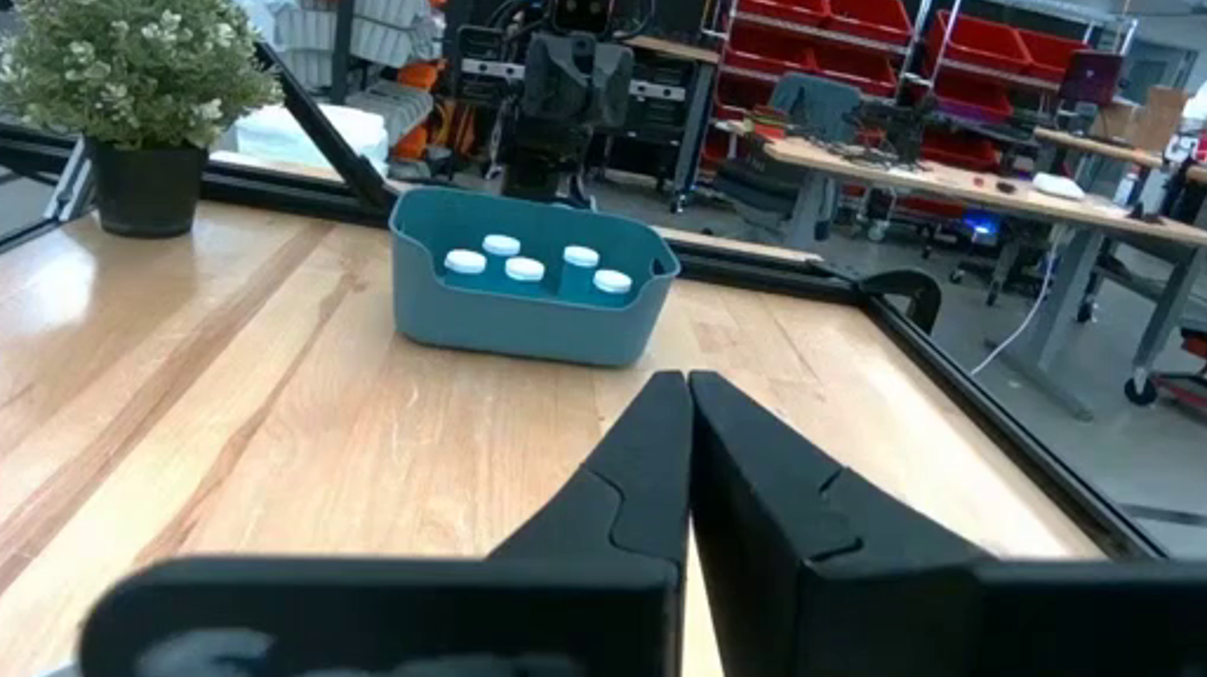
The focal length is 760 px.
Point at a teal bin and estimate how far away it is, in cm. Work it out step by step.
Position in the image: (450, 316)
Endpoints: (394, 259), (664, 300)
Span in the image = sqrt((664 - 394)^2 + (300 - 259)^2) = 273 px
Physical span: about 18.3 cm
Distance = focal length * physical span / span in the image = 760 * 18.3 / 273 = 50.9 cm
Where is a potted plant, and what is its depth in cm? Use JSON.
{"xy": [121, 69], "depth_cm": 50.9}
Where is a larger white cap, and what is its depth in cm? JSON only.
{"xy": [502, 245], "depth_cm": 55.8}
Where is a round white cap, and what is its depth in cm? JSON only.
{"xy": [612, 280], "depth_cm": 53.8}
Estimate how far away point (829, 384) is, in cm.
59.9
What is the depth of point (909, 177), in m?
2.56
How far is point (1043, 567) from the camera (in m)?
0.04
